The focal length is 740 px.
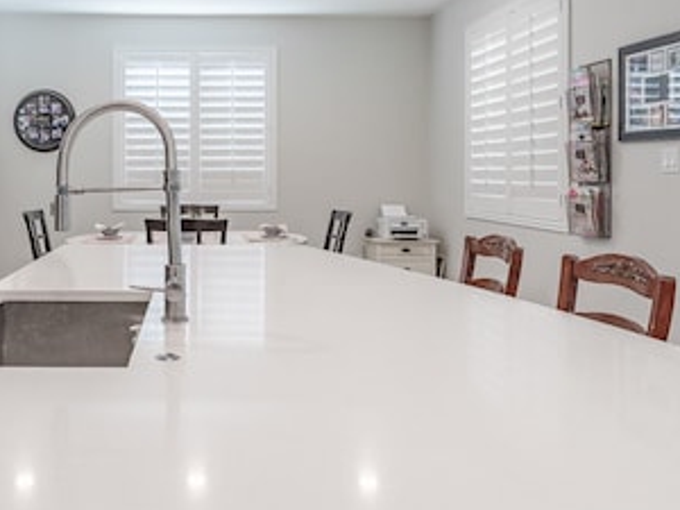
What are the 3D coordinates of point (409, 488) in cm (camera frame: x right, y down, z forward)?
(6, 22, 77)

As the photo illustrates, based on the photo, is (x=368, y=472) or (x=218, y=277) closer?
(x=368, y=472)

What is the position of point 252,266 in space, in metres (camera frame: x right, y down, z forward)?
(-0.29, 0.03, 2.42)

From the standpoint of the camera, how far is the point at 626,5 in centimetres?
387

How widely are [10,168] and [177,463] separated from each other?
20.0ft

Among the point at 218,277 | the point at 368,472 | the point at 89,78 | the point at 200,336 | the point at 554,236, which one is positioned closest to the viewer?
the point at 368,472

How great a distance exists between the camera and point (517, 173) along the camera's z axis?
5166mm

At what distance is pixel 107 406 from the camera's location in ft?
3.14

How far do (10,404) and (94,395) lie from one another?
112 millimetres

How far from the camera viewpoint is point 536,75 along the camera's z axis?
4.85 metres

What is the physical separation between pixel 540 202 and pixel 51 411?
428cm

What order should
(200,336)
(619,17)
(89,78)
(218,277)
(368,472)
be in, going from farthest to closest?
1. (89,78)
2. (619,17)
3. (218,277)
4. (200,336)
5. (368,472)

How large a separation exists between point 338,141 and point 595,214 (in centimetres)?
310

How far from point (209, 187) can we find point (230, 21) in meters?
1.51

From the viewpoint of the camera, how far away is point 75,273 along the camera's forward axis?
2.13 m

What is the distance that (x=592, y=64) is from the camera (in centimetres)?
419

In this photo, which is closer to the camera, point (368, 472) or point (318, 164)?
point (368, 472)

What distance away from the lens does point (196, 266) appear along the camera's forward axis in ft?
7.77

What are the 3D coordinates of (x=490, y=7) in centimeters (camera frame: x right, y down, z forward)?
(107, -180, 546)

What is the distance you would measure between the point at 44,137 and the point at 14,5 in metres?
1.16

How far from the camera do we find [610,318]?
194 centimetres

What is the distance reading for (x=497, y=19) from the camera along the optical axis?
5350 mm

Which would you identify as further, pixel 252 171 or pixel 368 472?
pixel 252 171
